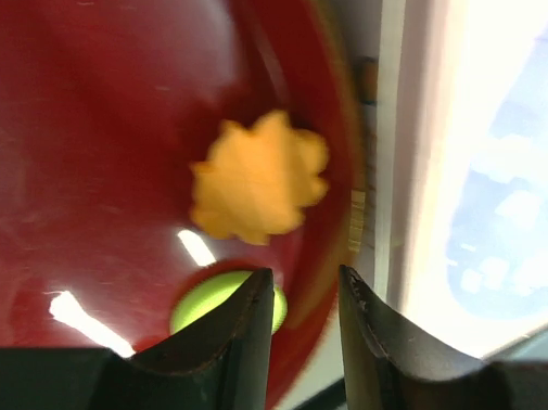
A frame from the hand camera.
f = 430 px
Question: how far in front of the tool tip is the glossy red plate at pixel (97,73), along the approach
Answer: 0.5 inches

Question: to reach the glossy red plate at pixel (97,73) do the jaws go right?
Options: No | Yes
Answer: No

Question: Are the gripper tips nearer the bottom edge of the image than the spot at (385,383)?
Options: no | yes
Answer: no

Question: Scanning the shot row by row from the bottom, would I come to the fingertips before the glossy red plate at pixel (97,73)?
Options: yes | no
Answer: yes

